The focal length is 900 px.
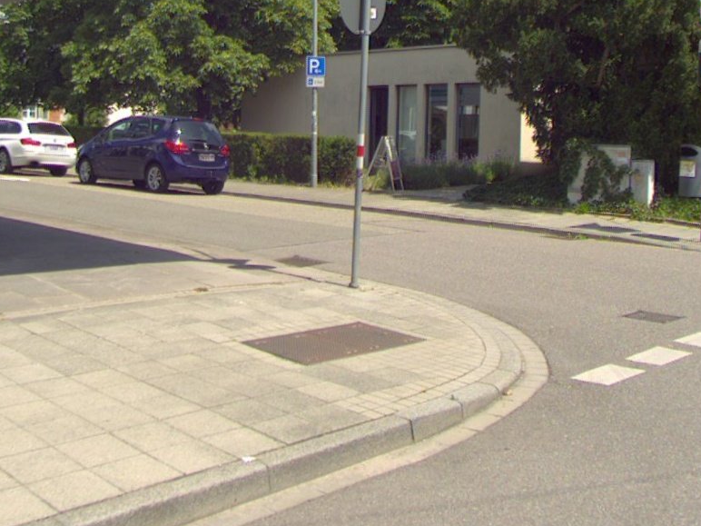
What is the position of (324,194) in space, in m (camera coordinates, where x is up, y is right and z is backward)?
(1.29, -0.54, -17.81)

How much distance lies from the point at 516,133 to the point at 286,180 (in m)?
5.99

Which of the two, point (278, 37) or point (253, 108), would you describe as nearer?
point (278, 37)

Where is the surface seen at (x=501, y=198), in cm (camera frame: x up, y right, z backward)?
(118, 275, -1717)

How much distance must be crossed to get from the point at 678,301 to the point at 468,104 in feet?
72.1

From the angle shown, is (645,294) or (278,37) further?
(278,37)

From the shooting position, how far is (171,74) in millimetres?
25242

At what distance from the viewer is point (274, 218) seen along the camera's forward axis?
44.1 feet

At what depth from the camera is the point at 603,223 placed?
563 inches

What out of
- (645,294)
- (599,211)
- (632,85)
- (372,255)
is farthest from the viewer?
(632,85)

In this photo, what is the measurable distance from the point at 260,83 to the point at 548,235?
17.4 metres

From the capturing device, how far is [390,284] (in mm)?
8333

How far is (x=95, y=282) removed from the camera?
24.0 ft

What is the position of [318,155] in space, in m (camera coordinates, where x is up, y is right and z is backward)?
(2.39, -0.77, -20.81)

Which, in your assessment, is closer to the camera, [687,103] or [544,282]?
[544,282]

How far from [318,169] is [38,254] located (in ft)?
42.2

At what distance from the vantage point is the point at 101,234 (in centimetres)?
1031

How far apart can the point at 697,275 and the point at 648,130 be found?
22.3 feet

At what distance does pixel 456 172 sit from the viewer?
20600mm

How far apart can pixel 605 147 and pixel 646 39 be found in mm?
2819

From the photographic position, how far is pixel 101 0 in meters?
28.1

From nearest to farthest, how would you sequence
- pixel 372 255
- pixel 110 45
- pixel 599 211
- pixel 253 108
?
pixel 372 255 < pixel 599 211 < pixel 110 45 < pixel 253 108

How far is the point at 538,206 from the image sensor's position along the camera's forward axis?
53.1 ft
